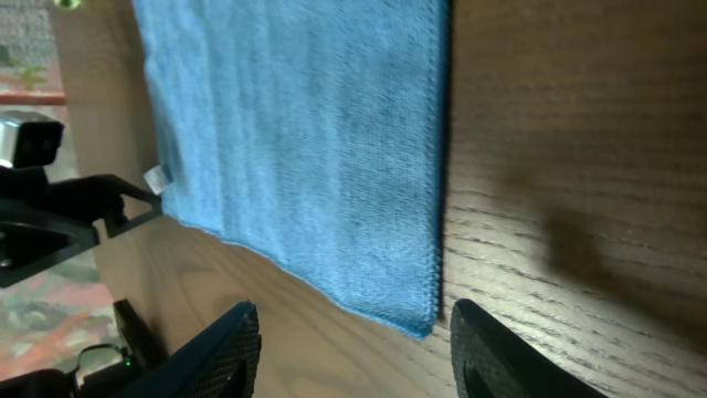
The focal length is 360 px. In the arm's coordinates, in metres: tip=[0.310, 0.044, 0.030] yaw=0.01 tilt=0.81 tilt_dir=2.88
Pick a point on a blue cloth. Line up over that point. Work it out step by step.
Blue cloth: at (295, 83)
Where the gripper would land: (440, 277)
Gap right in the image ~ -0.083 m
Gap up in the image ~ 0.069 m
Image right, in the arm's axes = (cos(yaw), sin(yaw)) = (cos(0.01), sin(0.01)) = (1.000, 0.010)
Image up, in the arm's axes = (-sin(yaw), cos(yaw)) = (-0.010, 1.000)
Move = gap right * image right + gap up * image up = -0.083 * (1.000, 0.010) + 0.069 * (-0.010, 1.000) = (-0.084, 0.068) m
Target = tip + move = (0.310, 0.044) + (-0.084, 0.068) = (0.226, 0.112) m
Length of the move = sqrt((-0.084)**2 + 0.068**2) = 0.108 m
Already lined up (within 0.02 m)? 0.108 >= 0.02, so no
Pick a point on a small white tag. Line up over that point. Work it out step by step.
Small white tag: at (156, 177)
Where the gripper would land: (440, 277)
Gap right in the image ~ -0.288 m
Gap up in the image ~ -0.002 m
Image right, in the arm's axes = (cos(yaw), sin(yaw)) = (cos(0.01), sin(0.01)) = (1.000, 0.010)
Image up, in the arm's axes = (-sin(yaw), cos(yaw)) = (-0.010, 1.000)
Move = gap right * image right + gap up * image up = -0.288 * (1.000, 0.010) + (-0.002) * (-0.010, 1.000) = (-0.288, -0.005) m
Target = tip + move = (0.310, 0.044) + (-0.288, -0.005) = (0.022, 0.039) m
Length of the move = sqrt((-0.288)**2 + (-0.005)**2) = 0.288 m
Already lined up (within 0.02 m)? 0.288 >= 0.02, so no
